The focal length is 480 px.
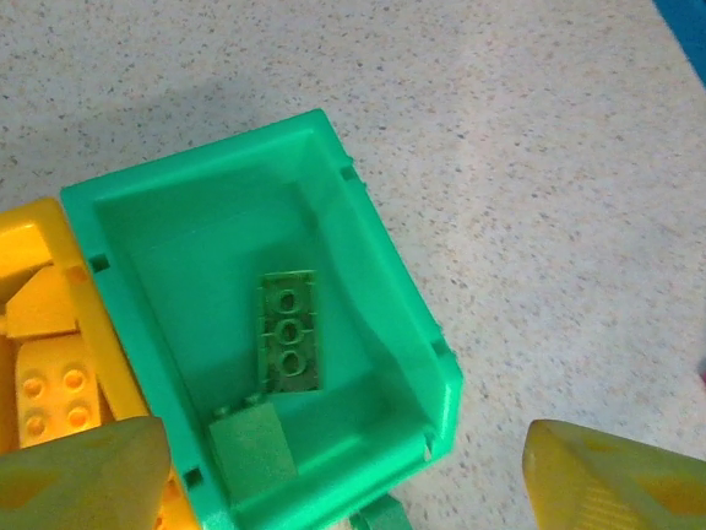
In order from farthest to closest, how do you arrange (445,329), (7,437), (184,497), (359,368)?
(445,329) → (359,368) → (7,437) → (184,497)

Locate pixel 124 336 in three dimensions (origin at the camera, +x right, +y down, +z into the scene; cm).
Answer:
(-8.7, 2.7, 17.8)

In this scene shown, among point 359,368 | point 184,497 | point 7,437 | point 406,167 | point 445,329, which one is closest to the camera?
point 184,497

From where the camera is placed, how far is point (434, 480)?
273mm

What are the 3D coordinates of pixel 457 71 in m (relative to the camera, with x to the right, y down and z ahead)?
(0.077, -0.141, 0.352)

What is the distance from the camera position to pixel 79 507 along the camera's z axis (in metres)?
0.06

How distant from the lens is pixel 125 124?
0.28 metres

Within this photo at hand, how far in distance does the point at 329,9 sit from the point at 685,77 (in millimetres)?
309

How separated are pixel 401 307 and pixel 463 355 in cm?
10.2

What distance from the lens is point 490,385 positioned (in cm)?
29.7

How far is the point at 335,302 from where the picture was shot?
28.0 centimetres

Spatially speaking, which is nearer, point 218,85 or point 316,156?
point 316,156

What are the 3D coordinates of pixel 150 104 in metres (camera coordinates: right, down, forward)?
(-0.124, -0.097, 0.286)

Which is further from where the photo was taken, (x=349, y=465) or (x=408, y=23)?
(x=408, y=23)

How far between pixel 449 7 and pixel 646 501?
38.0 cm

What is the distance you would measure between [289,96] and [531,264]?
196mm

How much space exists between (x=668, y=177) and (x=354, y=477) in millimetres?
337

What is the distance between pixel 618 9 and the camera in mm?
412

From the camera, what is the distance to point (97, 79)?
0.924 feet

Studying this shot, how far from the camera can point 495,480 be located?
0.28m

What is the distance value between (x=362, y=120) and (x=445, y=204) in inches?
3.10

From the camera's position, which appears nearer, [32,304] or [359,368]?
[32,304]

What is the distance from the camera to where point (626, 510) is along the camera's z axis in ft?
0.20
